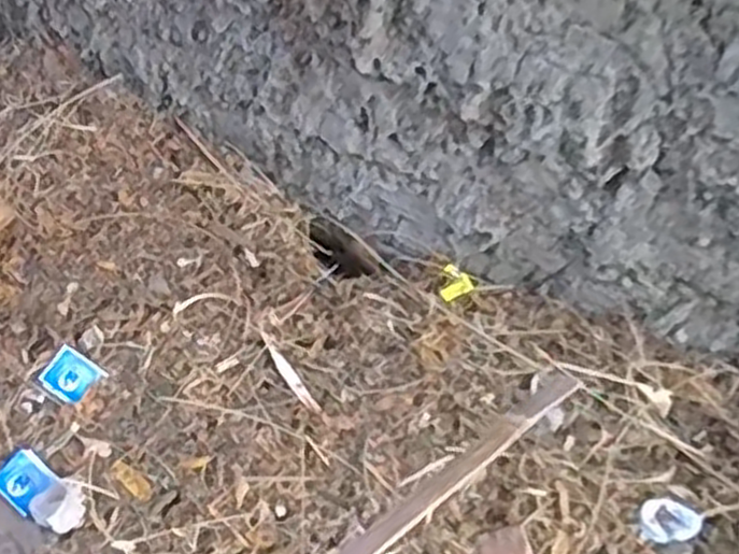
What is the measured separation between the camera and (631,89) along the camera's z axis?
92.4 cm

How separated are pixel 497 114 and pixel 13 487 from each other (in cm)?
68.6

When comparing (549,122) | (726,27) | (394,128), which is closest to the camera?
(726,27)

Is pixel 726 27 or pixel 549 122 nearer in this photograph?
pixel 726 27

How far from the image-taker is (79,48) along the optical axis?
1.181 meters

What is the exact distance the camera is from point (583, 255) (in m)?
1.065

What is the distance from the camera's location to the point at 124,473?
0.904 metres

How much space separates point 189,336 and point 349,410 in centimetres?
21.0

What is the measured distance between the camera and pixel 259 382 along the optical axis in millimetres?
981

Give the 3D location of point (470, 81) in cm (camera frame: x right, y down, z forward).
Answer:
(10.2, -21.5, 97.6)

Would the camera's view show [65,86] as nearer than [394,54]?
No

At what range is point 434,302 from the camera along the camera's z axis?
1.112 m

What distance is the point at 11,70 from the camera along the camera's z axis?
1153 mm

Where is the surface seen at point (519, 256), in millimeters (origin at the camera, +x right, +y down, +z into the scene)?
(173, -24, 1110)

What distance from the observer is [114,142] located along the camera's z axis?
1156 mm

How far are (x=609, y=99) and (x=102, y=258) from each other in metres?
0.615

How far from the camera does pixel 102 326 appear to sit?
99.2cm

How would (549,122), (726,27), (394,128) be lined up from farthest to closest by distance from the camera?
1. (394,128)
2. (549,122)
3. (726,27)

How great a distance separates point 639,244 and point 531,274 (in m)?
0.138

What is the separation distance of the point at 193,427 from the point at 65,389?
0.164 meters

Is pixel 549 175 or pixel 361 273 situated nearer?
pixel 549 175

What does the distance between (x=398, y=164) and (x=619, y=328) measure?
0.325m

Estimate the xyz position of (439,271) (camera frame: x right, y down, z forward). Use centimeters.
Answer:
(8.2, -0.6, 114.4)
